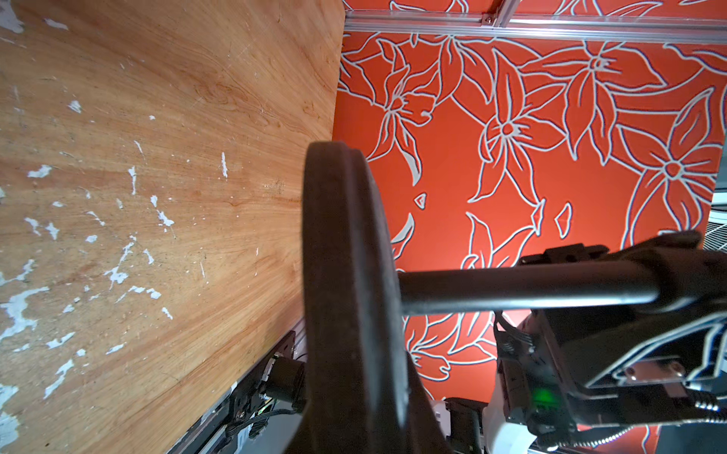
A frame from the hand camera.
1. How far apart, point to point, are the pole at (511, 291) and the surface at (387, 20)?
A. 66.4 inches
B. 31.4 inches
B
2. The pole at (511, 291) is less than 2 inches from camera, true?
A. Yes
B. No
B
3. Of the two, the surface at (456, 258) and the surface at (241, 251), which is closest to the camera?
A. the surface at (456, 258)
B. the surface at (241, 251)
B
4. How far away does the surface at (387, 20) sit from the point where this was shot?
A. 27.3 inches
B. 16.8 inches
A
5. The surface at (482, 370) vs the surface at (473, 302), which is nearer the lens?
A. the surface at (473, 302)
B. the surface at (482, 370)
A
